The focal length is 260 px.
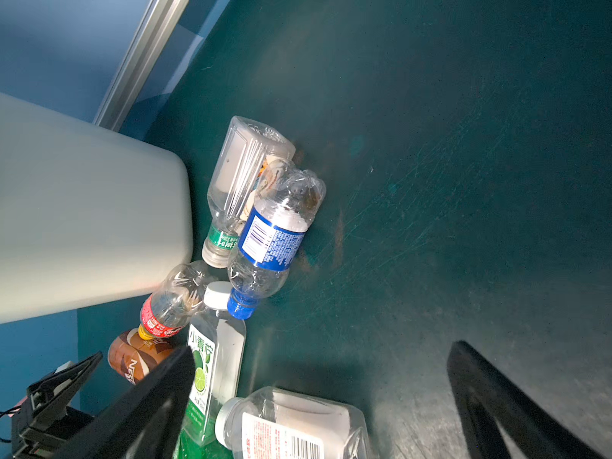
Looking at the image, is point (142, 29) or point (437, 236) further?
point (142, 29)

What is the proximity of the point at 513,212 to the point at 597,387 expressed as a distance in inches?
3.80

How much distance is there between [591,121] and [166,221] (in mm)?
412

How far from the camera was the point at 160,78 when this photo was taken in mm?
441

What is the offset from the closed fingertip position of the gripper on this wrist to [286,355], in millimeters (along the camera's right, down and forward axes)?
(-21, 78, 179)

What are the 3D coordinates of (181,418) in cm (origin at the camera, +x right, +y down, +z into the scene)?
(-4.5, 6.3, 9.9)

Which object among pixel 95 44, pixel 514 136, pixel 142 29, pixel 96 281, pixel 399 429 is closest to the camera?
pixel 514 136

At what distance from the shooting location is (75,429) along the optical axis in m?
0.364

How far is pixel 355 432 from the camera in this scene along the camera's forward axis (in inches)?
8.05

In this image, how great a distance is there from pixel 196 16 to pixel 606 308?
0.538 meters

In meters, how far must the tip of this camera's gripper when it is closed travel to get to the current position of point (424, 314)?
0.133

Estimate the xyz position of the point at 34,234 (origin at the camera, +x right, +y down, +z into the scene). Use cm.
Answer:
(-25.0, 0.4, 24.7)

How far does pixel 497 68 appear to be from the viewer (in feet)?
0.552

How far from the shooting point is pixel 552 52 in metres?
0.150

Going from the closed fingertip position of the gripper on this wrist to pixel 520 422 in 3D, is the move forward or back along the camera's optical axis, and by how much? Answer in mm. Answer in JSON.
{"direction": "back", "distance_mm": 35}

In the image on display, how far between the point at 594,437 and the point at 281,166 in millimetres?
257

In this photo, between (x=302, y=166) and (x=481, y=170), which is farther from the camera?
(x=302, y=166)

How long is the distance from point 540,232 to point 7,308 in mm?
439

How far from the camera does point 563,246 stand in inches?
5.84

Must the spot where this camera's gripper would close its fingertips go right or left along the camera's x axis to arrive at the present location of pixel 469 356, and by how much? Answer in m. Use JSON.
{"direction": "right", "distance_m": 0.049}

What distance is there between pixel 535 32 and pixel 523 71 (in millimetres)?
24

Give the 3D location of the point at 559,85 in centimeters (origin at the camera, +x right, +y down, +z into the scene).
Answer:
(15.8, -8.3, 14.9)

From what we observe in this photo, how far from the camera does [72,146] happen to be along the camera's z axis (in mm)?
281

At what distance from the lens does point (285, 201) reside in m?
0.214

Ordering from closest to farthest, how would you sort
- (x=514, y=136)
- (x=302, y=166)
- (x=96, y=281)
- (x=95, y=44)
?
(x=514, y=136) → (x=302, y=166) → (x=96, y=281) → (x=95, y=44)

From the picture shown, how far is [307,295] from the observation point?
0.263 m

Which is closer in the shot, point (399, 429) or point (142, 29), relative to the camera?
point (399, 429)
